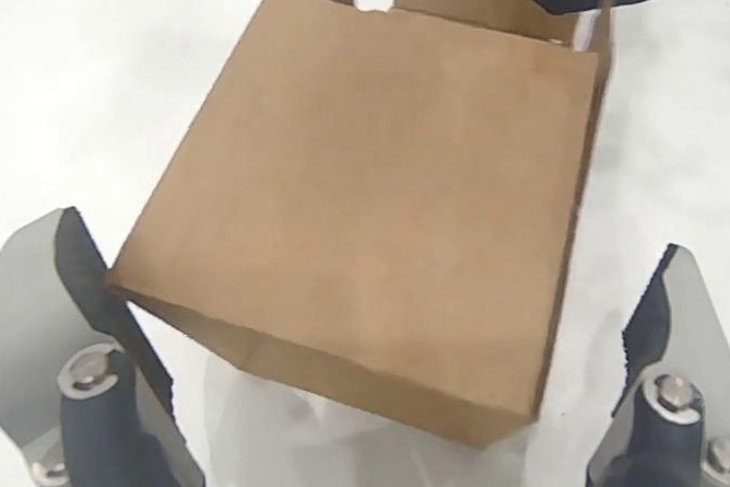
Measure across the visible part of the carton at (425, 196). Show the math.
Physical size ≈ 7.8 cm
Endpoints: (183, 137), (573, 233)
Apparent size = sqrt((573 - 183)^2 + (233 - 137)^2) = 402 px
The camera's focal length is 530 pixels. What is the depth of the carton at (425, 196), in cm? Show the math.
Distance = focal length * physical size / apparent size = 530 * 7.8 / 402 = 10.3 cm
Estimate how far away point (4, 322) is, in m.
0.078
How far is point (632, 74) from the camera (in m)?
0.213
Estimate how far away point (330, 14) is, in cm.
12.4
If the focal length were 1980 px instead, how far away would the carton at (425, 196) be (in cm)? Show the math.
Distance = focal length * physical size / apparent size = 1980 * 7.8 / 402 = 38.4 cm
